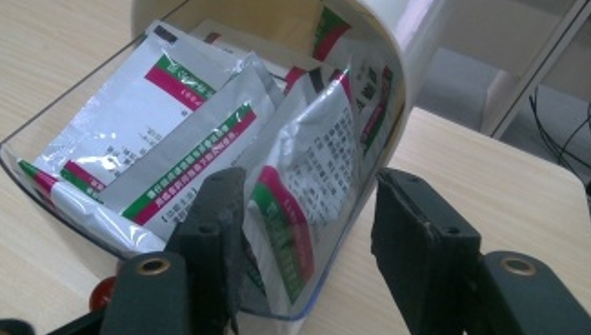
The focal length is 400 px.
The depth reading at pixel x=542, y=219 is 40.4 centimeters.
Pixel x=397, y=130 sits 15.4 centimeters from the camera.
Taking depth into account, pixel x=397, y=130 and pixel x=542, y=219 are 33.1 centimeters apart.
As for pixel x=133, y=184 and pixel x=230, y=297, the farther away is pixel x=133, y=184.
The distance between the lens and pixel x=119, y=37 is 49.3 centimeters.
